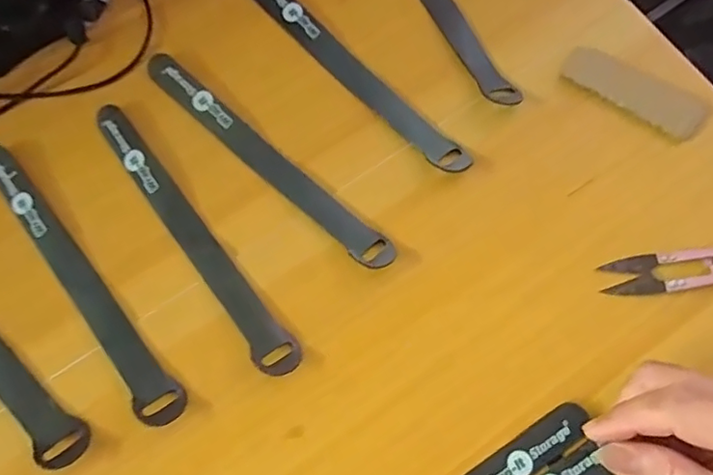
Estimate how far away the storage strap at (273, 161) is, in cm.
33.6
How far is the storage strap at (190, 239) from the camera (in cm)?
32.4
